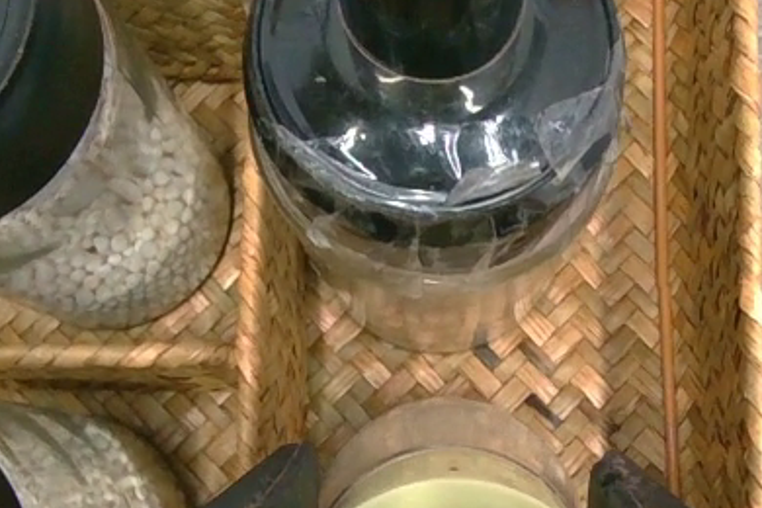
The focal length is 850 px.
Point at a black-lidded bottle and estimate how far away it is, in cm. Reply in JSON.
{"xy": [432, 34], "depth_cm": 10.1}
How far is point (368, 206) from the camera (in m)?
0.119
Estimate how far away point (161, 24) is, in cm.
20.2
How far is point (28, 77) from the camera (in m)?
0.123
